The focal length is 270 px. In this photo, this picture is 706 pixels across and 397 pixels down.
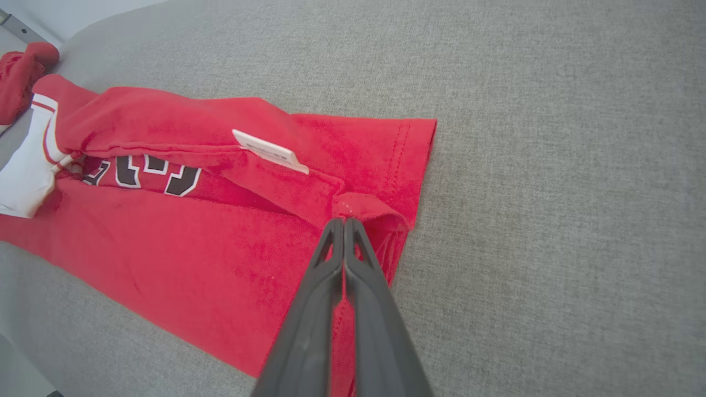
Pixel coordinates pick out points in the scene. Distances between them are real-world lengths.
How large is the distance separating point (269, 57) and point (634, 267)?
0.25 meters

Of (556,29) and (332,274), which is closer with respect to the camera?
(332,274)

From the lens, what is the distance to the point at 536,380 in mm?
95

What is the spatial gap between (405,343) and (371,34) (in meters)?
0.20

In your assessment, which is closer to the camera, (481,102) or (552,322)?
(552,322)

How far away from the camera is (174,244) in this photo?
0.492 feet

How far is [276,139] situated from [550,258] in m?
0.14

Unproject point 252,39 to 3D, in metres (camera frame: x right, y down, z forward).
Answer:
(-0.084, -0.134, 0.228)

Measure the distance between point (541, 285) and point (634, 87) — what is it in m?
0.11

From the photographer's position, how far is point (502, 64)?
149 mm

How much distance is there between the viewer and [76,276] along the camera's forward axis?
0.17 meters

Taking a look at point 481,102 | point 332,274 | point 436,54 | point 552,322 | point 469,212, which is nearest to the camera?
point 332,274

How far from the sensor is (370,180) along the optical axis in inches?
5.12

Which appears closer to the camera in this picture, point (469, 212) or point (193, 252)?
point (469, 212)

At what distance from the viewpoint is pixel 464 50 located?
0.16 m

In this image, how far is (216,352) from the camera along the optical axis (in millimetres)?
125

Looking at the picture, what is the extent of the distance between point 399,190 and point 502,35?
0.12 m

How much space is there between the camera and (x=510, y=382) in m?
0.10

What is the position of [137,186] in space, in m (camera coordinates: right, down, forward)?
(-0.145, -0.006, 0.179)

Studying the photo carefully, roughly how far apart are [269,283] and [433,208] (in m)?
0.09

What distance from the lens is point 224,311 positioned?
12.8 centimetres

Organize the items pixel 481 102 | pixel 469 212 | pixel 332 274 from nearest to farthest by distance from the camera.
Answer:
pixel 332 274
pixel 469 212
pixel 481 102

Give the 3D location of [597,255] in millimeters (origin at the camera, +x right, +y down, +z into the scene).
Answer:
(98, 24, 104)
